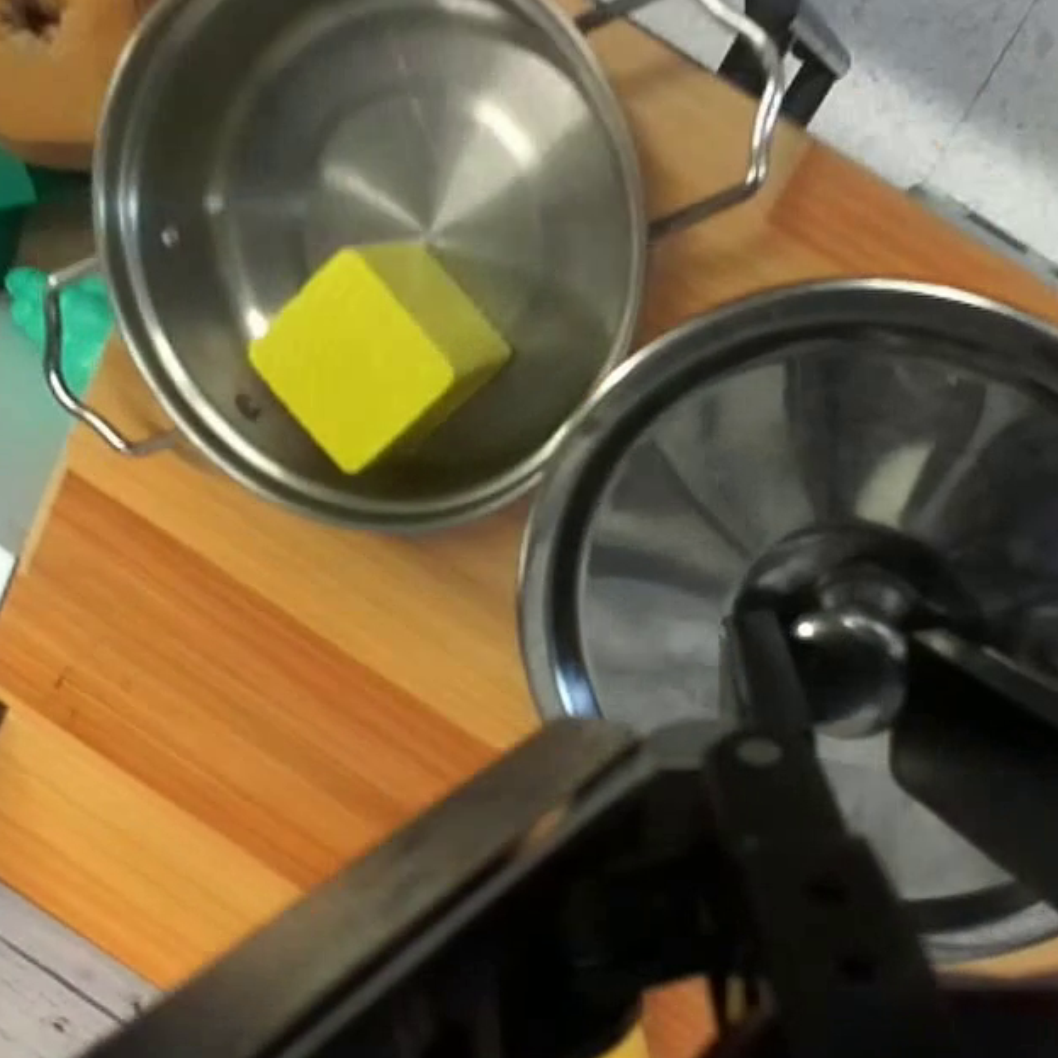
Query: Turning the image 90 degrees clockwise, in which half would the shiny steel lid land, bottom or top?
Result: bottom
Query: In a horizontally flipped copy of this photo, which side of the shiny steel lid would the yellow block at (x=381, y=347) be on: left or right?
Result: right
